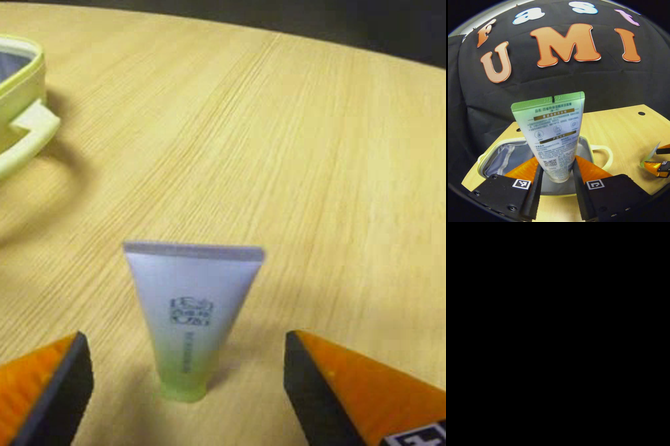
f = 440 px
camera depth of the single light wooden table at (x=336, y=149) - 354 millimetres.
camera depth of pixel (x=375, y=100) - 417 millimetres.
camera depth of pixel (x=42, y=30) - 508 millimetres.
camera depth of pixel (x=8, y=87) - 248 millimetres.
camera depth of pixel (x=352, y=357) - 131 millimetres.
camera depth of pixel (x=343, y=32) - 511 millimetres.
